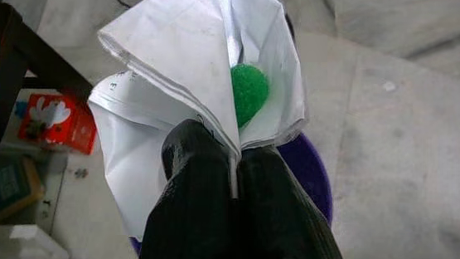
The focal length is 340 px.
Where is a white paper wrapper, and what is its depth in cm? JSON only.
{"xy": [212, 21], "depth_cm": 10.6}
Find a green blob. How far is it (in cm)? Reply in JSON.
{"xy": [249, 80], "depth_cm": 10.4}
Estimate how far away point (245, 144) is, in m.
0.082
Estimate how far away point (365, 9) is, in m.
0.810
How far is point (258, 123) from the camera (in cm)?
9.1
